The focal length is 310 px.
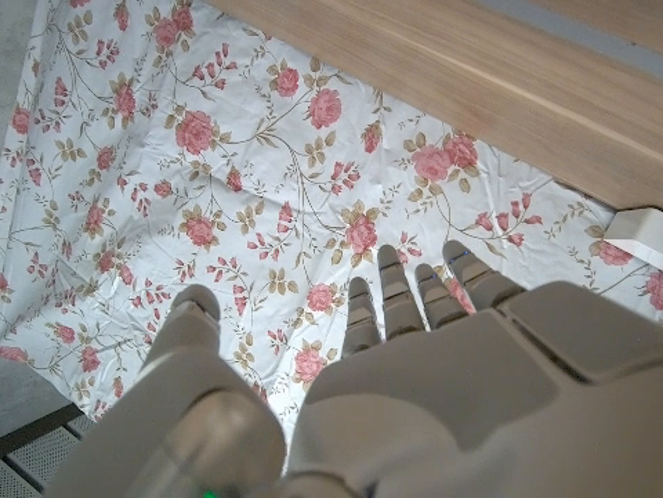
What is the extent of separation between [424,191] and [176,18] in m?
0.582

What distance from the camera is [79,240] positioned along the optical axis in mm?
756

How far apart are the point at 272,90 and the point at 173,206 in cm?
29.4

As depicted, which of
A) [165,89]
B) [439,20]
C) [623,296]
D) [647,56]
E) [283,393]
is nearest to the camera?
[647,56]

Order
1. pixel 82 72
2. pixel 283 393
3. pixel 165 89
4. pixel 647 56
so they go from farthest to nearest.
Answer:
pixel 82 72 > pixel 165 89 > pixel 283 393 > pixel 647 56

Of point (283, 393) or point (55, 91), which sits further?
point (55, 91)

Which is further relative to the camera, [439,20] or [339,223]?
[339,223]

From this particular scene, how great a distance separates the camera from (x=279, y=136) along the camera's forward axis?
57.8 cm

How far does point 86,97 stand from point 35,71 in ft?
0.508

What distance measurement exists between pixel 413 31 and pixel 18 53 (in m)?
0.948

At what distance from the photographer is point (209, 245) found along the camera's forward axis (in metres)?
0.636

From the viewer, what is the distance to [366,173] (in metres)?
0.516

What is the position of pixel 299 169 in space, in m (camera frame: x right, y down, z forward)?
(-0.056, -0.131, 0.566)

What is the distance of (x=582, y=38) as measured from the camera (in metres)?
0.205

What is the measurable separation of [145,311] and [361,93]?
1.961 ft

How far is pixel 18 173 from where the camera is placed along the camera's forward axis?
80.0 centimetres

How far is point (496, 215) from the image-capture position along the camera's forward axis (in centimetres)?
45.7

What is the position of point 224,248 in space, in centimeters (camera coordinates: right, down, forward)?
(-20.7, 0.0, 62.8)

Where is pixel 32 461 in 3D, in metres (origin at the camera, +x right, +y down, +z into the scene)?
(-1.136, 0.749, 1.280)

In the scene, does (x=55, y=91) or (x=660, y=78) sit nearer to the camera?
(x=660, y=78)

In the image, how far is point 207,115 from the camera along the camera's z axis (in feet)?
2.057

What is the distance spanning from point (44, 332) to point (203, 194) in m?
0.521

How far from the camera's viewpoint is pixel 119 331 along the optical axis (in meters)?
0.717
